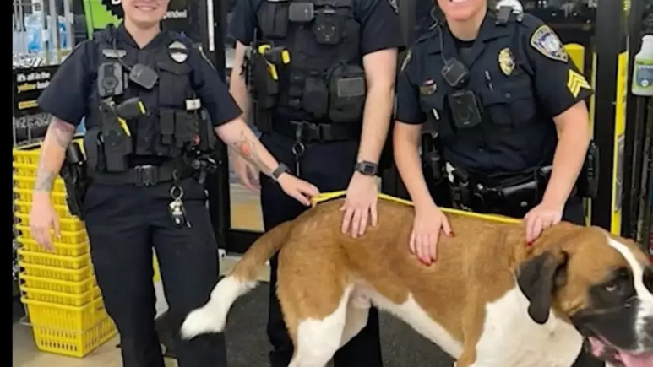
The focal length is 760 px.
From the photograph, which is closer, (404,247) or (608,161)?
(404,247)

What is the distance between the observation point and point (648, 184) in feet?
11.5

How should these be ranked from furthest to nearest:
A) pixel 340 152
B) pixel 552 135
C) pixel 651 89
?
pixel 651 89 > pixel 340 152 > pixel 552 135

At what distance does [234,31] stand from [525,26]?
44.4 inches

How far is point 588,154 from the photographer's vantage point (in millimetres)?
2331

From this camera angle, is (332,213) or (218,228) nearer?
(332,213)

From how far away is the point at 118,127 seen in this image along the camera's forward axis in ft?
8.09

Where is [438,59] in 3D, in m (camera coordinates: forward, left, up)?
(2.32, -0.34, 0.38)

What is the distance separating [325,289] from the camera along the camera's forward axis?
2.46m

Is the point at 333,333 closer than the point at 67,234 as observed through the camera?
Yes

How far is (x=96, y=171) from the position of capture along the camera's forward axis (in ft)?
8.38

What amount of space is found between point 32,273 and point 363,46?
1.99 metres

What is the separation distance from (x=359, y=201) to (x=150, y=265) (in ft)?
2.59

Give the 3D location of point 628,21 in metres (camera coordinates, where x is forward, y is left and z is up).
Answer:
(3.45, -1.40, 0.75)

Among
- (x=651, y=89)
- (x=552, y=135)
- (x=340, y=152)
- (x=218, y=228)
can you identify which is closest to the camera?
(x=552, y=135)

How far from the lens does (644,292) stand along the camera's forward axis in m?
1.90

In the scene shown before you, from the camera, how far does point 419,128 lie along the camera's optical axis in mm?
2473

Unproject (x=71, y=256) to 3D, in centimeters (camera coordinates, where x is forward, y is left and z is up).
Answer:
(351, 116, -34)

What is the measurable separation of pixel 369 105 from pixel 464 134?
1.32ft

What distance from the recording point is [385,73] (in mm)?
2649

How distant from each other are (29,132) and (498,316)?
8.49 feet

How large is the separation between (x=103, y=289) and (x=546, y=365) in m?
1.50

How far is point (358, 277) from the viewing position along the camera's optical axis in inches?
98.1
